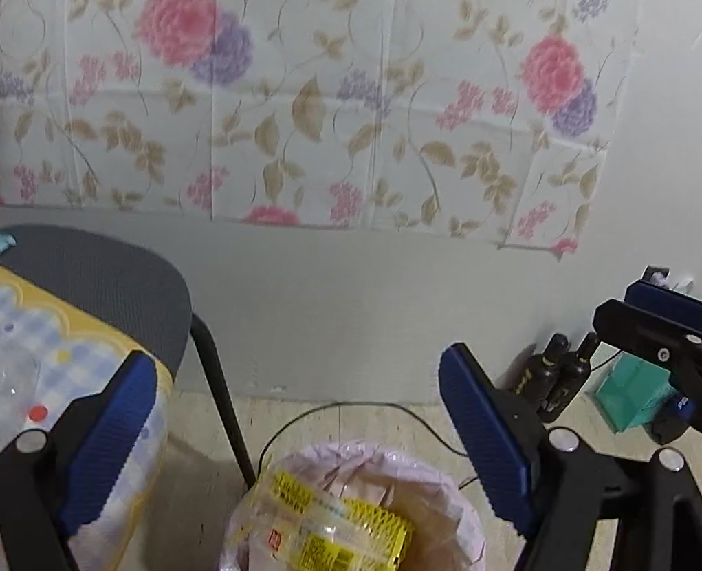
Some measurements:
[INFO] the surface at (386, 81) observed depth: 486 millimetres.
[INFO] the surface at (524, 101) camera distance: 513 millimetres.
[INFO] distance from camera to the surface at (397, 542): 461 millimetres.
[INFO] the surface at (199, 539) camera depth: 585 millimetres.
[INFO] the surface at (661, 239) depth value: 688 millimetres.
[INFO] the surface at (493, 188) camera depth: 591 millimetres.
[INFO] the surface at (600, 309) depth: 158 millimetres.
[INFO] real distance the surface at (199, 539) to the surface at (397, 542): 345 millimetres.
